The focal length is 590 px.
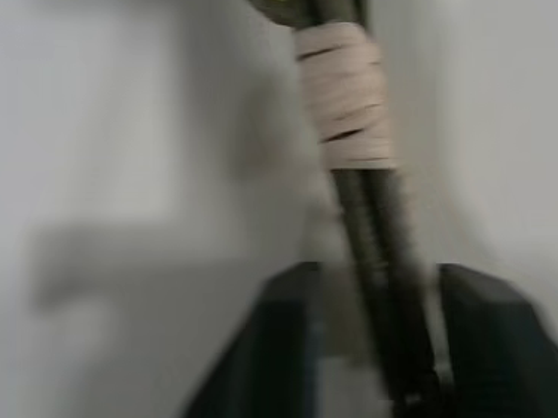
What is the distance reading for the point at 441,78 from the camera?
0.13 m

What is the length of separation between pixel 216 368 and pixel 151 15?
0.09m

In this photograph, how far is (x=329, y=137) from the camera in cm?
9.8

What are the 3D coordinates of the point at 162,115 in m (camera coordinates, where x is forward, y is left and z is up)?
(0.134, 0.025, 0.021)

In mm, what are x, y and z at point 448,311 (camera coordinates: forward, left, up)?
(87, -26, -16)

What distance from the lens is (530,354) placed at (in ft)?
0.23

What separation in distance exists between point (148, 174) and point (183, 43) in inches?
1.17

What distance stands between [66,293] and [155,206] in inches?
1.06

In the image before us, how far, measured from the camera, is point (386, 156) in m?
0.10

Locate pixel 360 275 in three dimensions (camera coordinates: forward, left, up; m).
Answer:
(0.097, -0.014, -0.011)

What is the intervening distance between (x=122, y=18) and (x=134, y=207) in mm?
41

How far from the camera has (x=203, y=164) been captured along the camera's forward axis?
0.13m

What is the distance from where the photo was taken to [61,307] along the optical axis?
5.19 inches

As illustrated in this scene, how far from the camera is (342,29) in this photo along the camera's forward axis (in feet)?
0.31

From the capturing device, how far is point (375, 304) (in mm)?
96

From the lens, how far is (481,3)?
130 millimetres

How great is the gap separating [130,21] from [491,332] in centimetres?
10.2
